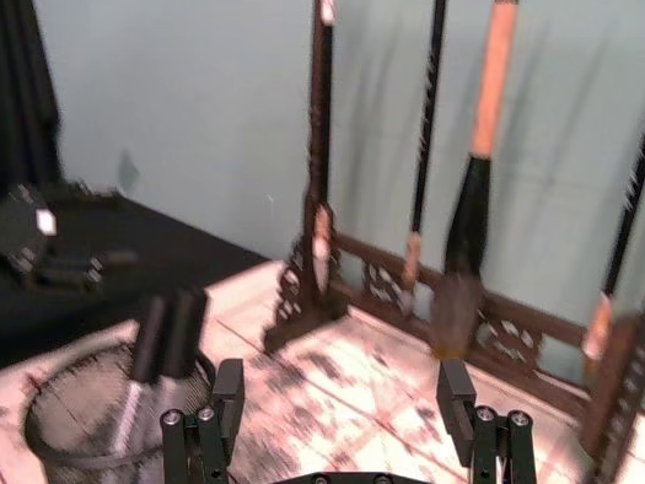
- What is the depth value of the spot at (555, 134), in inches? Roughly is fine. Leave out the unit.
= 16
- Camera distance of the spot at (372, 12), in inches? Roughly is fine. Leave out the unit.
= 19
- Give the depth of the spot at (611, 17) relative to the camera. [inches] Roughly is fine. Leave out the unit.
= 14
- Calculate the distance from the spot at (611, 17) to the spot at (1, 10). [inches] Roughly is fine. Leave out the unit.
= 39
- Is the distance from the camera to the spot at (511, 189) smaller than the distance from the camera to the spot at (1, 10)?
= Yep.
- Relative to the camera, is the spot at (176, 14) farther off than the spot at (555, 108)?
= Yep.
